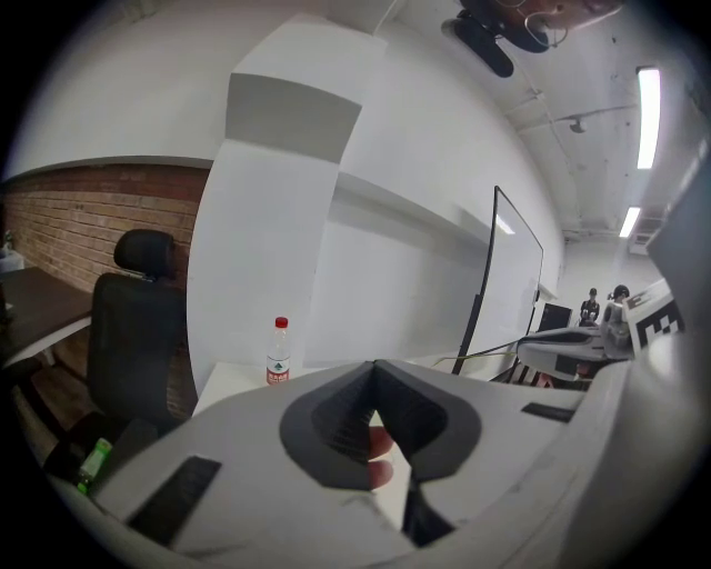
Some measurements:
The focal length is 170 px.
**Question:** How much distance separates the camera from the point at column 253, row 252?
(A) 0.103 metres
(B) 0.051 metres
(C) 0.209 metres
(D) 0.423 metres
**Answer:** D

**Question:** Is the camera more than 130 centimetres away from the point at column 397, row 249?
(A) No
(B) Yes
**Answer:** A

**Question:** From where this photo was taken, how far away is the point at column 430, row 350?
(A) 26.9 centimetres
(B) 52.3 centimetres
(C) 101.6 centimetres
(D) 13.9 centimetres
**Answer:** C

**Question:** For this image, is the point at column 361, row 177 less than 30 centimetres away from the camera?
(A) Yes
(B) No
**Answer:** B

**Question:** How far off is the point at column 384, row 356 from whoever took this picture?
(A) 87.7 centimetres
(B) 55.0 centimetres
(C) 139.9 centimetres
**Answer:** A

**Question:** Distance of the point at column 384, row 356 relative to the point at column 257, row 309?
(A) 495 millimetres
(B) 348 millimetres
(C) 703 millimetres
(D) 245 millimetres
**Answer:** C

